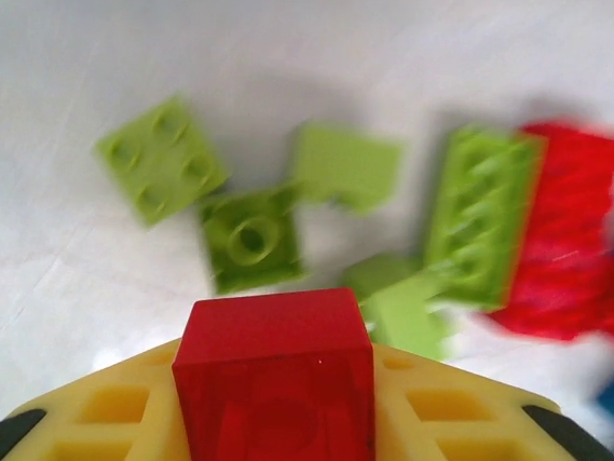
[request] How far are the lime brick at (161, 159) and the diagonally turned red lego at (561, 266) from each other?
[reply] Roughly 14.6 centimeters in a straight line.
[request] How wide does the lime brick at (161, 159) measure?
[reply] Around 3.0 centimeters, I'd say.
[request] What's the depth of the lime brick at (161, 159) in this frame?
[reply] It's roughly 13.3 centimeters from the lens.
